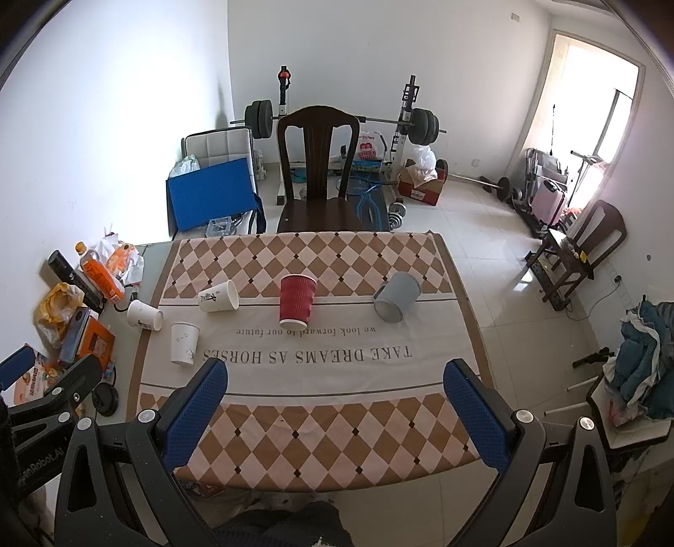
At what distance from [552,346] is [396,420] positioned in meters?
1.70

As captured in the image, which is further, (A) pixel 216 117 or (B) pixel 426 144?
(B) pixel 426 144

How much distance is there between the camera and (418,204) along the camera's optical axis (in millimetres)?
2167

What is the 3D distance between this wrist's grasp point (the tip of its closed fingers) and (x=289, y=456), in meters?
0.43

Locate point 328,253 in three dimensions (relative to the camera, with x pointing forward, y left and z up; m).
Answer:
(0.747, 0.018, 0.093)

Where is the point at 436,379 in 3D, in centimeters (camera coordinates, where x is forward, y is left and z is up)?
(54.1, -23.4, -21.5)

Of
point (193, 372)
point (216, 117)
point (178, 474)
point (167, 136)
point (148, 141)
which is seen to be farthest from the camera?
point (216, 117)

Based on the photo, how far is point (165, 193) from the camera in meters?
1.04

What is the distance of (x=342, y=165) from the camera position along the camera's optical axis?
209.3cm

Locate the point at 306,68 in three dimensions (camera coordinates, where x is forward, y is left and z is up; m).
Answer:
(1.568, 0.235, 1.783)

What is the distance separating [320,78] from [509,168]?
2303 millimetres

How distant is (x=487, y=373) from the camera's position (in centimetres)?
54.6

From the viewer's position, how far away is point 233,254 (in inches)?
28.61

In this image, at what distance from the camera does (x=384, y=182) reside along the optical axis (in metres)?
2.08

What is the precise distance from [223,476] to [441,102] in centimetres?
280.8

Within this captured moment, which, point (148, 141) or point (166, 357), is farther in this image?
point (148, 141)

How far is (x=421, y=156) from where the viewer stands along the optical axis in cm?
189.5

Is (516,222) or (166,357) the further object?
(516,222)

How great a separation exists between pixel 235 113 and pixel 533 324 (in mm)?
3022

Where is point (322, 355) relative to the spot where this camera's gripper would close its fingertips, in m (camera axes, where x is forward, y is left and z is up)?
(0.436, 0.028, -0.118)

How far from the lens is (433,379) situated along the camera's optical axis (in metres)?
0.54

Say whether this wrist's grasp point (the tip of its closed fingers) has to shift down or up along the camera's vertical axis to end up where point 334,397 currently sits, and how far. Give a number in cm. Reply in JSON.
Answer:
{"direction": "down", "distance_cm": 19.8}

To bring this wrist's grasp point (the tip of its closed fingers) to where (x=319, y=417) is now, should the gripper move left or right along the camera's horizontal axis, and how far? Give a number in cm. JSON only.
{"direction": "left", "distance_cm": 3.1}

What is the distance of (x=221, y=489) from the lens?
558 millimetres

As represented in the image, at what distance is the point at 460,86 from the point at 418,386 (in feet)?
8.32

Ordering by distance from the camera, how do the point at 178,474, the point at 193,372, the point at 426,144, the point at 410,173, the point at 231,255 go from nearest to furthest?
the point at 178,474 → the point at 193,372 → the point at 231,255 → the point at 426,144 → the point at 410,173

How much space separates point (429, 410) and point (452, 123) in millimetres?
2567
